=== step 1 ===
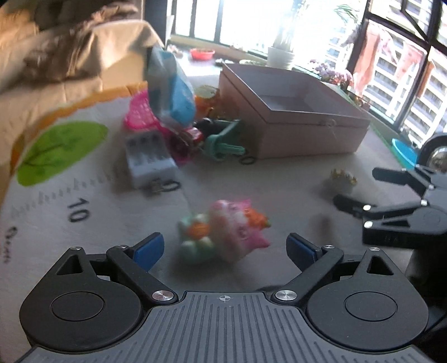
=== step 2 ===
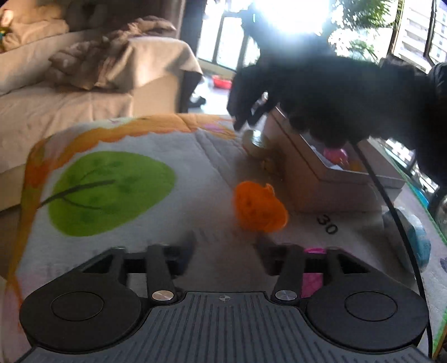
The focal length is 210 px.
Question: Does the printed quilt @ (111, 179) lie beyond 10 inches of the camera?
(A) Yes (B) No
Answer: B

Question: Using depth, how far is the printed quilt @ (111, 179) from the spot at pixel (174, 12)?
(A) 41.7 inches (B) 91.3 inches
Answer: A

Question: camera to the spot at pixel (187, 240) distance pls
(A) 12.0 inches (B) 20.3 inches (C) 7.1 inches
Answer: C

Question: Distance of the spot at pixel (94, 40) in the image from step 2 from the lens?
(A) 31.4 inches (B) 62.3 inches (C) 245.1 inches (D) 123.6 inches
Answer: A

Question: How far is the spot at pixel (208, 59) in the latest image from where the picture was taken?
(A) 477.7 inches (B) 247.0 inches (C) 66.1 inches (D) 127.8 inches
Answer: D

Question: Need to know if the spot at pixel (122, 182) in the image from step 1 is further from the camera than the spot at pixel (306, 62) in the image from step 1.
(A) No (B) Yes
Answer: A

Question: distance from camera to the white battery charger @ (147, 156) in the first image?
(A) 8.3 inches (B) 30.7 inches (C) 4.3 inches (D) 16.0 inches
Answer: A

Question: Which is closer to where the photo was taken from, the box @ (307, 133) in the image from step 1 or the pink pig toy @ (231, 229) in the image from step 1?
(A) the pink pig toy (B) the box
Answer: A

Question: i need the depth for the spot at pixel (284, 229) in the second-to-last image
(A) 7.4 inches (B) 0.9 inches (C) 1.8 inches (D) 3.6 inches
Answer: A

